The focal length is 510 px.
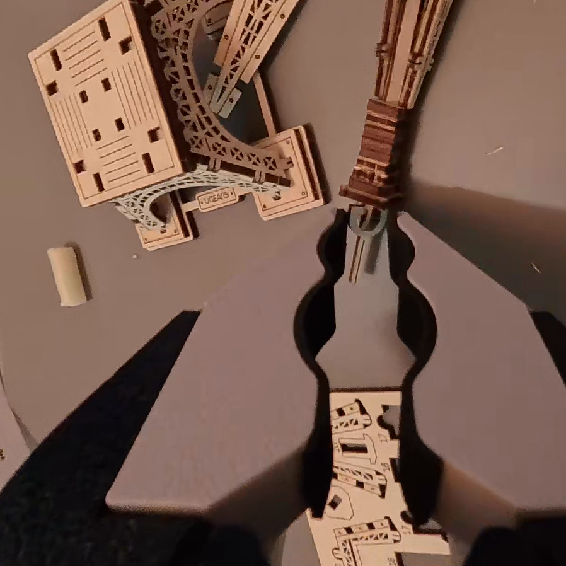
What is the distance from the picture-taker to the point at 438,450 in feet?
0.224

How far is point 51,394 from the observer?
0.934 feet

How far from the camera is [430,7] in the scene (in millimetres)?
119

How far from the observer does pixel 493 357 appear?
0.082 metres

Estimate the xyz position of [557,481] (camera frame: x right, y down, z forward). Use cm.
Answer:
(3.6, 2.6, 6.2)

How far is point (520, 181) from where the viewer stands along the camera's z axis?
126 mm

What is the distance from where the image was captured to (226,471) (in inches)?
2.78

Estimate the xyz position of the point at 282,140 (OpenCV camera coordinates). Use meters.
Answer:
(0.001, -0.044, 0.157)

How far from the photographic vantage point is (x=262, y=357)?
0.088m

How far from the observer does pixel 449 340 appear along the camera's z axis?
86 millimetres

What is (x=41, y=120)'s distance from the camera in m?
0.228
